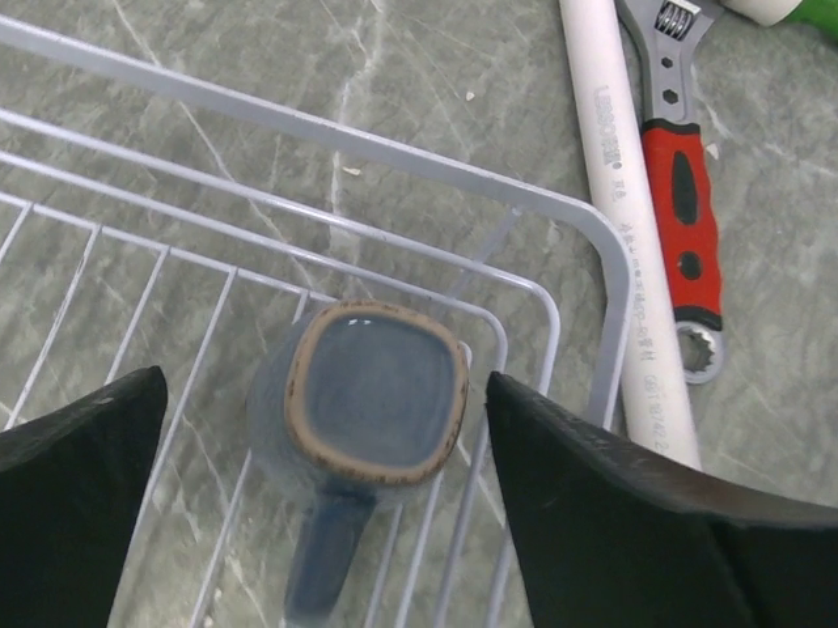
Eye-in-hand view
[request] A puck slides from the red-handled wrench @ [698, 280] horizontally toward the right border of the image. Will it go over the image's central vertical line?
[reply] No
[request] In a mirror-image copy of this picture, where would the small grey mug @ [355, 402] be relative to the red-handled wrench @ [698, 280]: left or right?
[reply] Right
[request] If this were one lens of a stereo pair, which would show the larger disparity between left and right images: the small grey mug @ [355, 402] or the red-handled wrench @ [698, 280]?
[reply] The small grey mug
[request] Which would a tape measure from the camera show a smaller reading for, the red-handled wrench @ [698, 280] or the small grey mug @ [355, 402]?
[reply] The small grey mug
